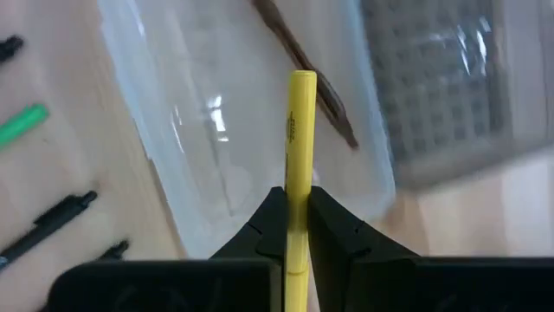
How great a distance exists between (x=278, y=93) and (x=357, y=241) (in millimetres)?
146

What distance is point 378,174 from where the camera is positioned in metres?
0.215

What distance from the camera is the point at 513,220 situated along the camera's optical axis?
277 mm

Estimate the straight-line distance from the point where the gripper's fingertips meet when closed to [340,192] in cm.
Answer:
10.8

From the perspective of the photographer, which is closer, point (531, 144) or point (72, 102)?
point (72, 102)

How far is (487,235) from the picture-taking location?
0.906ft

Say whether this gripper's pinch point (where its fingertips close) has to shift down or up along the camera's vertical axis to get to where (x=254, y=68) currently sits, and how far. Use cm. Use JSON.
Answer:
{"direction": "up", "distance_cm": 7.8}

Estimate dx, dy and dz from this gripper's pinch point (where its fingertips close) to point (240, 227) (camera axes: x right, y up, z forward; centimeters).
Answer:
(-3.8, -3.3, 9.6)

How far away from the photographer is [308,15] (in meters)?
0.189

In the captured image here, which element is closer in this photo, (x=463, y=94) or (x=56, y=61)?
(x=56, y=61)

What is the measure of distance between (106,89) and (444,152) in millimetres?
251

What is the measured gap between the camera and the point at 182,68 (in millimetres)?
182

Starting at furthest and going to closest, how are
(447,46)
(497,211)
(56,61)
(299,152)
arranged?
(497,211), (447,46), (56,61), (299,152)

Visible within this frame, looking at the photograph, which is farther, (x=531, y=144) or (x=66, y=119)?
(x=531, y=144)

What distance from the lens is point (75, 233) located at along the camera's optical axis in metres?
0.188

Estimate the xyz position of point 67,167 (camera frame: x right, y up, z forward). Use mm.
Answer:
(-136, -7, 180)

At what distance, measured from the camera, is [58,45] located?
16.8 cm

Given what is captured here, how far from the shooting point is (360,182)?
8.34 inches

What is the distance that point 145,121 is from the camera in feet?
0.602

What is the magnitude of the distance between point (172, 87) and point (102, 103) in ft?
0.146

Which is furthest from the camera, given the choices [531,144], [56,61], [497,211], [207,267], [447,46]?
[497,211]

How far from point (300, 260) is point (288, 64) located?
0.450 feet

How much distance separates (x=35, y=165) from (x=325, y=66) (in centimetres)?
20.0

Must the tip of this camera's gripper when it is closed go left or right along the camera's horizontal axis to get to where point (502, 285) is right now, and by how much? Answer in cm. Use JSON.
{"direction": "right", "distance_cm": 1.8}

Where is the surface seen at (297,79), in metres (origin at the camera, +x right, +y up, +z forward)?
(0.006, 0.024, 0.087)

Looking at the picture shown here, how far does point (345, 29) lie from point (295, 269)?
0.529 feet

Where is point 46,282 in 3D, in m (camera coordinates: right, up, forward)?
(-0.158, -0.086, 0.190)
